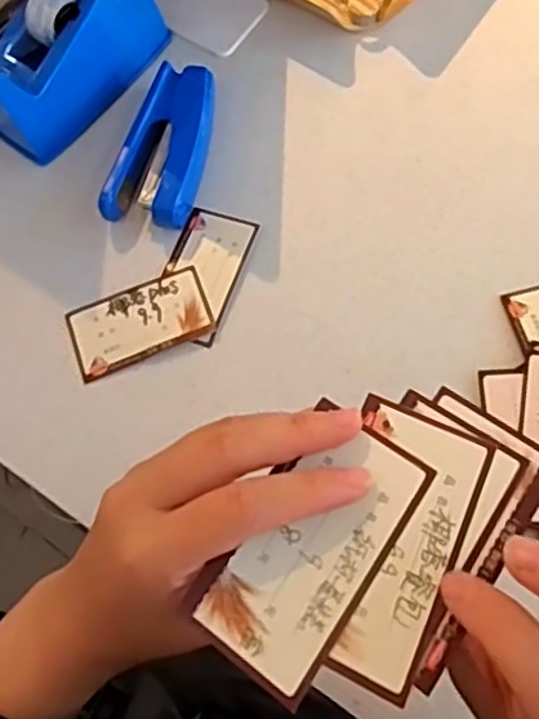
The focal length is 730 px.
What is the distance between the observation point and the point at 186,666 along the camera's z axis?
0.387m

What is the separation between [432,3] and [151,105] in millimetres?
231

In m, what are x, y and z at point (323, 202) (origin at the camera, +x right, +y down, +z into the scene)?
(0.036, -0.107, 0.489)

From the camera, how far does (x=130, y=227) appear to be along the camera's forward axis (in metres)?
0.492

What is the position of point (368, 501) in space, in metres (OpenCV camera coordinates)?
(0.035, 0.048, 0.267)

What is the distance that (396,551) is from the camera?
0.856 feet

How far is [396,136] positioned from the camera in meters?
0.498

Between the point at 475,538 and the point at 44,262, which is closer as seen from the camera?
the point at 475,538

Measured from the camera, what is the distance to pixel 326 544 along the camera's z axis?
264 mm

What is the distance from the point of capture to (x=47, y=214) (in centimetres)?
50.2

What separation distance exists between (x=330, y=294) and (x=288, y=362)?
2.05 inches

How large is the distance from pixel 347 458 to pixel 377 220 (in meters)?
0.250

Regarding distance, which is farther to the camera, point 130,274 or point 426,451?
point 130,274

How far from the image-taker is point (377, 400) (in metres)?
0.281

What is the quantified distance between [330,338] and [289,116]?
0.168 m

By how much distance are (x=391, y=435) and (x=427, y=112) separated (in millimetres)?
311

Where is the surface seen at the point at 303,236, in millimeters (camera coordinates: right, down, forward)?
(23, -82, 483)

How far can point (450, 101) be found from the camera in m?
0.502

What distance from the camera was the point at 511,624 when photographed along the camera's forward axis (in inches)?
9.17

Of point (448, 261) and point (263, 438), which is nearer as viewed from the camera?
point (263, 438)

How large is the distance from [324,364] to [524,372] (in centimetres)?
11.9
